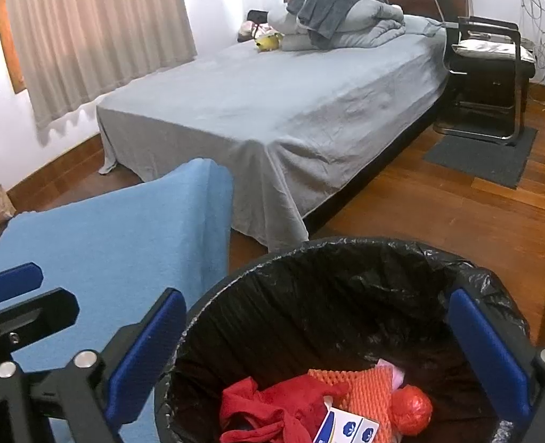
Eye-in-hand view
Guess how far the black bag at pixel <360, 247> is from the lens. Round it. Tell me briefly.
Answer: Looks like 37 cm.
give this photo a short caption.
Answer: gripper over a lined bin in a bedroom
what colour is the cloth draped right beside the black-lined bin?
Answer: it's blue.
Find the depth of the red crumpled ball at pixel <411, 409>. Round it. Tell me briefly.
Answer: Its depth is about 27 cm.
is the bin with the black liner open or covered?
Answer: it's open, so you can see the things inside.
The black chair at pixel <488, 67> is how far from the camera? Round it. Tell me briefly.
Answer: It's about 120 cm away.
